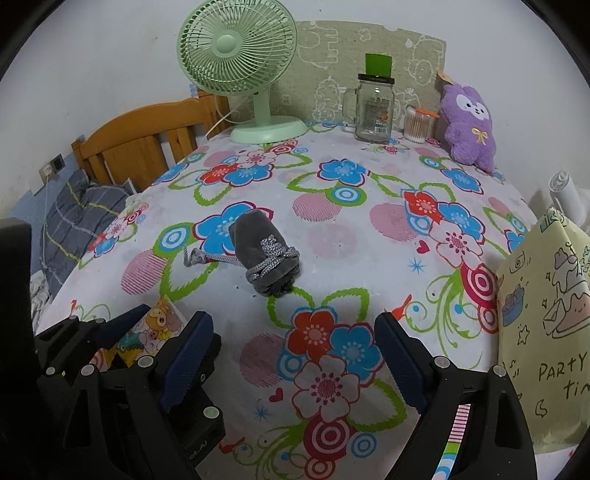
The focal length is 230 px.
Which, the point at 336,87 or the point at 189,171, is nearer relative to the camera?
the point at 189,171

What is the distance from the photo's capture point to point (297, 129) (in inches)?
16.83

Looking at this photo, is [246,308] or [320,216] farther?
[320,216]

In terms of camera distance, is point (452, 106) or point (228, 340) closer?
point (228, 340)

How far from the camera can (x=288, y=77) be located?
439 mm

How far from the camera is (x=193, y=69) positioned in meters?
0.28

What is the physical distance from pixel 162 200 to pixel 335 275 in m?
0.27

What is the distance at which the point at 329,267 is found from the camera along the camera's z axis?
18.7 cm

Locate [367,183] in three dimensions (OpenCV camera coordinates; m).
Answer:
(0.097, -0.092, 0.279)

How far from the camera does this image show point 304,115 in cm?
51.0

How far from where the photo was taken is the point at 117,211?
0.63 m

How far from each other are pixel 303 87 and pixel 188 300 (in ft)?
1.78

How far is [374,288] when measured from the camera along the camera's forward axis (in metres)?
0.17

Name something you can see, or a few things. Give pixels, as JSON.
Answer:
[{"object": "yellow gift bag", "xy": [549, 325]}]

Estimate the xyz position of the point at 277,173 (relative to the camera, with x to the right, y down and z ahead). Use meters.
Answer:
(-0.022, -0.112, 0.307)

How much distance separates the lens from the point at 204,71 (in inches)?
10.73

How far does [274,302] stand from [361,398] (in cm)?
9.3

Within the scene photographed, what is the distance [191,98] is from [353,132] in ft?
1.50
